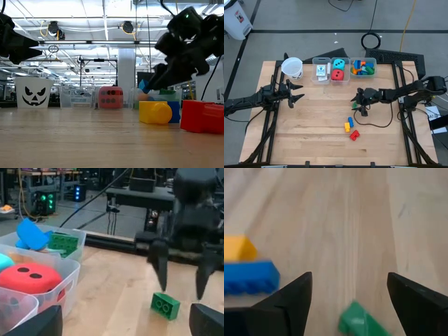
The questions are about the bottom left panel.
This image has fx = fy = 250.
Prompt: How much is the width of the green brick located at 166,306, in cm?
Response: 5.3 cm.

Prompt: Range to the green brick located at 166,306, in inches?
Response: 18.4 in.

